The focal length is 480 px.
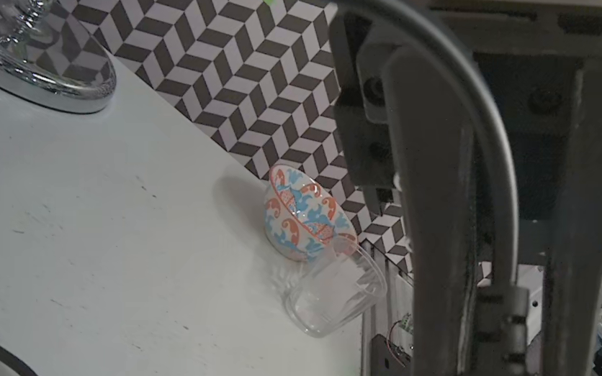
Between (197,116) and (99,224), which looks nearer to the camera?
(99,224)

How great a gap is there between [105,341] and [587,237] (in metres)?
0.33

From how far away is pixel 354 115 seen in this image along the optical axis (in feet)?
0.49

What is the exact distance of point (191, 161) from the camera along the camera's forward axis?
57.7cm

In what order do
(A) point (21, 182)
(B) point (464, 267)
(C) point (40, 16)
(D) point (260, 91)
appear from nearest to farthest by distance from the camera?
(B) point (464, 267) → (A) point (21, 182) → (C) point (40, 16) → (D) point (260, 91)

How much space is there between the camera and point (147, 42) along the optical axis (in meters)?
0.67

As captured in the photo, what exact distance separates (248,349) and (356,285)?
0.12 metres

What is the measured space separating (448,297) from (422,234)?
1.2 centimetres

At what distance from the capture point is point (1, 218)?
1.226 ft

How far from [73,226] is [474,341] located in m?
0.37

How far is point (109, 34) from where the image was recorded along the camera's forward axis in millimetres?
672

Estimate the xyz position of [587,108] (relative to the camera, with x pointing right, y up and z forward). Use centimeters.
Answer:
(5.7, 1.6, 8.8)

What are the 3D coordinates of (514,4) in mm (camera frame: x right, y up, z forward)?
(50, 41, 111)

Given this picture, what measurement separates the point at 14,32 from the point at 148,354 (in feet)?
0.88

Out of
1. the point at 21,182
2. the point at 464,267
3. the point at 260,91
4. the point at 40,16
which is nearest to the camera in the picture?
the point at 464,267

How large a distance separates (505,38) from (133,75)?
568 mm

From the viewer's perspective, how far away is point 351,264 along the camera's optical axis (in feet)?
1.64

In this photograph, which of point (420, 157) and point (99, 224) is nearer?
point (420, 157)

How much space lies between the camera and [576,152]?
0.09 meters

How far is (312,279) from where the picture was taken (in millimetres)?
489

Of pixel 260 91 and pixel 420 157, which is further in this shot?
pixel 260 91

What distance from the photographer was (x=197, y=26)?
0.66 m

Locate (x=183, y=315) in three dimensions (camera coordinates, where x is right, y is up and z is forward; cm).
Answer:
(-8.2, -9.4, 40.8)
